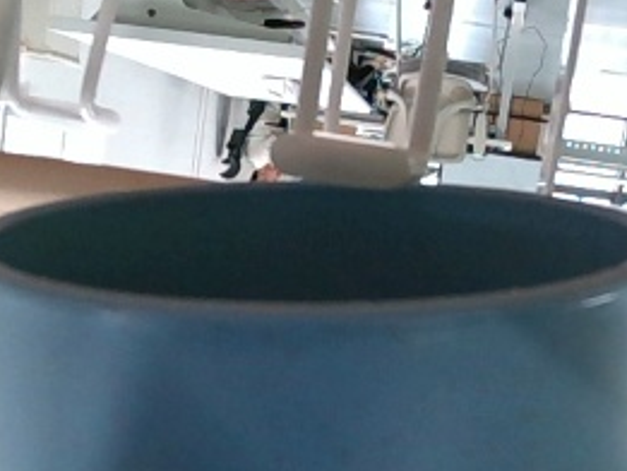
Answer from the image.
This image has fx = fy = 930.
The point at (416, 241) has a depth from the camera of 13.9 centimetres.
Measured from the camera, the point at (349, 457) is 7.7 centimetres away.
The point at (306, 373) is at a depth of 7.5 centimetres.
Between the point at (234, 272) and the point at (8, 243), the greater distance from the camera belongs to the point at (234, 272).
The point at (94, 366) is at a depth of 8.0 centimetres.
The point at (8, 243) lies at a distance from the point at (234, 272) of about 3.7 centimetres.
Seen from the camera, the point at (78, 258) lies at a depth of 12.5 centimetres.
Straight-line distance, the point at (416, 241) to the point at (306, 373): 6.7 centimetres.
